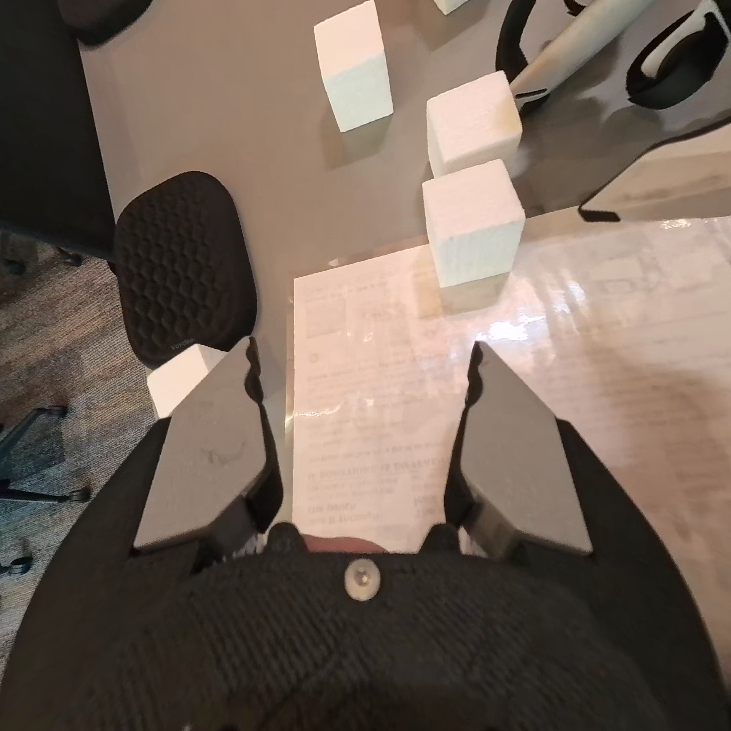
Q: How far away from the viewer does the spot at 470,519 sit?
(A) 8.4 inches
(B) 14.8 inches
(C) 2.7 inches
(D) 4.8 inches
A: (C)
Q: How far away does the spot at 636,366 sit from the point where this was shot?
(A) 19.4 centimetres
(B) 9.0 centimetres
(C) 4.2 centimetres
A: (A)
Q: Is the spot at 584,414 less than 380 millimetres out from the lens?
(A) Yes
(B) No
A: (A)
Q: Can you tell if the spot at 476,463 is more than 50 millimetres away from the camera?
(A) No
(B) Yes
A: (B)
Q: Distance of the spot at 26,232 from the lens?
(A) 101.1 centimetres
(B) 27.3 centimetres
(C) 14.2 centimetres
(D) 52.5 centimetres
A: (B)
